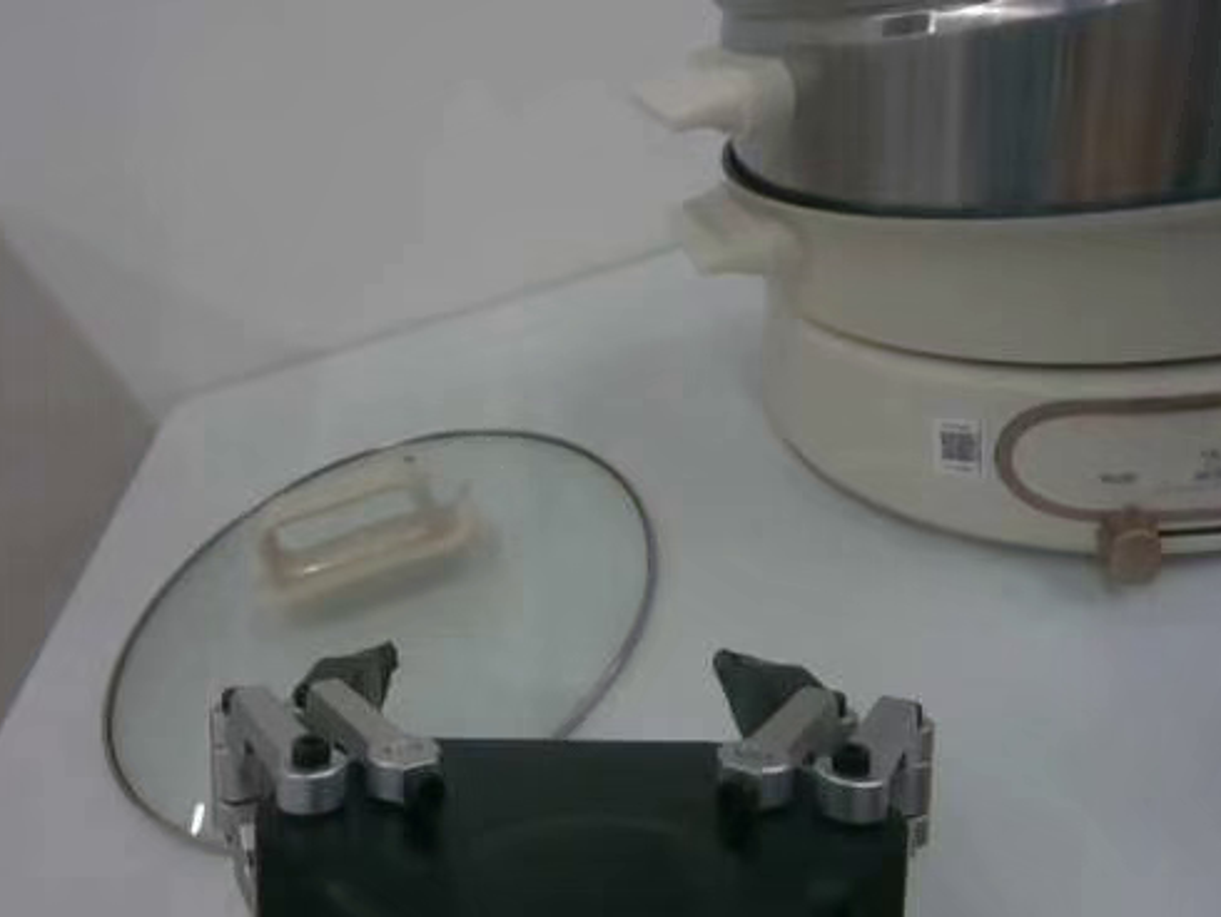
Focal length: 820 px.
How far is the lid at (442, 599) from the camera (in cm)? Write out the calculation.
Physical size ≈ 28.0 cm
Edge pixels: (108, 704), (651, 535)
Apparent size = sqrt((651 - 108)^2 + (704 - 535)^2) = 569 px
Distance = focal length * physical size / apparent size = 820 * 28.0 / 569 = 40.4 cm
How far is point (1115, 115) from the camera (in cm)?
22.7
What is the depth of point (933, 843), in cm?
25.6
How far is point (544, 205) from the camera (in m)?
0.668
